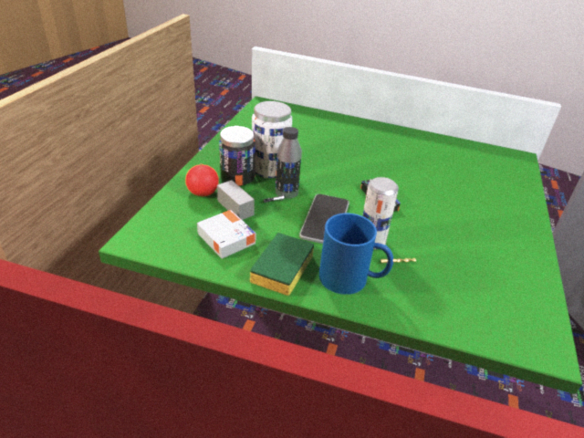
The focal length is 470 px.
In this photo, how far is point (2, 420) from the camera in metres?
0.460

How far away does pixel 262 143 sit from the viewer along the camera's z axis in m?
1.005

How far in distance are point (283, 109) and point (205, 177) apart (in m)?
0.216

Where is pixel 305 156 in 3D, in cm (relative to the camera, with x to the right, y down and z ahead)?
(3.3, -15.2, 114.9)

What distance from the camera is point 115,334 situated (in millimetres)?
310

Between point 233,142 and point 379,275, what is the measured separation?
0.402 m

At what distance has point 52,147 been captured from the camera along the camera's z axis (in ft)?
3.203

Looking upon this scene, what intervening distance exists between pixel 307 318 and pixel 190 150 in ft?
3.078

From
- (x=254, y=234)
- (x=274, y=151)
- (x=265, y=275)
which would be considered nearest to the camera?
(x=265, y=275)

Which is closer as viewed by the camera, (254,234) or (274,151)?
(254,234)

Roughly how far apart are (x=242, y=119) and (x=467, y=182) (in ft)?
1.996

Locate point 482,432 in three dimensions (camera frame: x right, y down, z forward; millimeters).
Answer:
(104, 117, 253)

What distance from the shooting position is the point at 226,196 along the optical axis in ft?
3.089

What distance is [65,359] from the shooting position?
0.350 meters

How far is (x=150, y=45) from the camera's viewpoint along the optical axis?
1208mm

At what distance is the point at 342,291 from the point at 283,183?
29.3cm

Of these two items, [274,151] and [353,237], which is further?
[274,151]

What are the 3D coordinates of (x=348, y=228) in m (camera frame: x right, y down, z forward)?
(0.097, 0.016, 0.810)

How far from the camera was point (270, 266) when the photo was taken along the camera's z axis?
79.5 centimetres

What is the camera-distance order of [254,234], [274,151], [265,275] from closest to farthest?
[265,275], [254,234], [274,151]

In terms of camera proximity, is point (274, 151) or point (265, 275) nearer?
point (265, 275)

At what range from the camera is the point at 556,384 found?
694mm

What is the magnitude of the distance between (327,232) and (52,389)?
45.4cm
